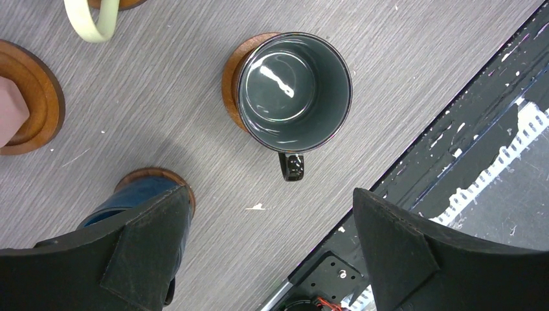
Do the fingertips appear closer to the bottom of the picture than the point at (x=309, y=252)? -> no
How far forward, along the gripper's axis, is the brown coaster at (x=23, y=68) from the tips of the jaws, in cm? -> 14.5 centimeters
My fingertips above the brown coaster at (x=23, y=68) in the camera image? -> no
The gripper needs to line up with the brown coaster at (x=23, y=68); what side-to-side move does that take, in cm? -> left: 22.9 centimeters
